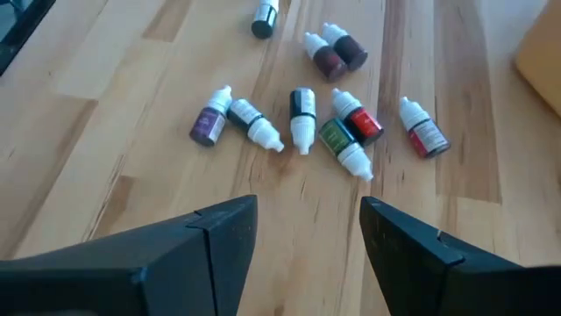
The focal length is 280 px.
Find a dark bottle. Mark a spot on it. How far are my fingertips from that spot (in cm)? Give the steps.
Where the fingertips would meet: at (313, 207), depth ≈ 10.9 cm
Dark bottle: at (205, 132), depth ≈ 19.6 cm
Ahead = object depth - fingertip depth = 19.6 - 10.9 = 8.7 cm
Right of the fingertips ≈ -6.6 cm
Down from the fingertips ≈ -3.7 cm
Distance = √(ahead² + right² + down²) = √(8.7² + (-6.6)² + (-3.7)²) = 11.5 cm
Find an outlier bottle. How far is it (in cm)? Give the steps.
Position in the image: (246, 118)
Opposite edges: (232, 105), (281, 149)
Size in pixels = √((281 - 232)² + (149 - 105)²) = 66 px
True size ≈ 4.8 cm
Depth = focal length × true size / size in pixels = 280 × 4.8 / 66 = 20.4 cm
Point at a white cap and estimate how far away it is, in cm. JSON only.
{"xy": [414, 114], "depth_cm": 20.1}
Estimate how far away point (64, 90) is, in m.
0.232
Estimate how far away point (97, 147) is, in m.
0.211
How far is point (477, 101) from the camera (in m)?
0.221
